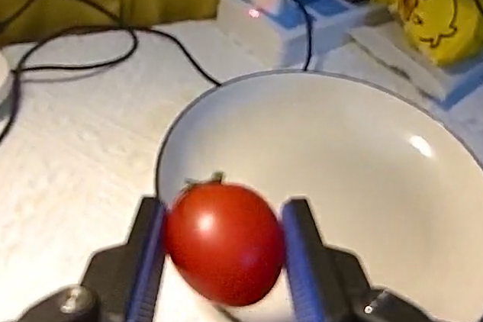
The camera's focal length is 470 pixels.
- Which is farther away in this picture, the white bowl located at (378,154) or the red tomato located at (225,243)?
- The white bowl.
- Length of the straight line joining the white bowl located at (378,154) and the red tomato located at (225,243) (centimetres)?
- Approx. 18.3 cm.
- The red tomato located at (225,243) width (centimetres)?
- Approx. 3.2 cm.
